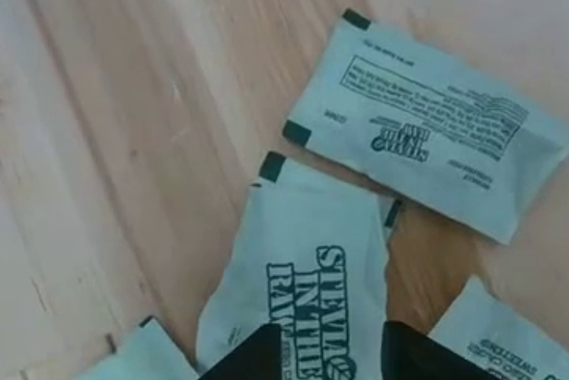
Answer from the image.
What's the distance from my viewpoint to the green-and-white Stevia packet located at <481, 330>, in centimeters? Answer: 11.6
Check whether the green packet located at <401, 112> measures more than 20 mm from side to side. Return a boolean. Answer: True
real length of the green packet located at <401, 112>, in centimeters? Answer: 5.8
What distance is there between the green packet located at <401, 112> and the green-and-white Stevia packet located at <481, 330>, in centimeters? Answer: 5.3
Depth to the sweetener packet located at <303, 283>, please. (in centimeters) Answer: 11.6
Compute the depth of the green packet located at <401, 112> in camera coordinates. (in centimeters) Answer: 11.7
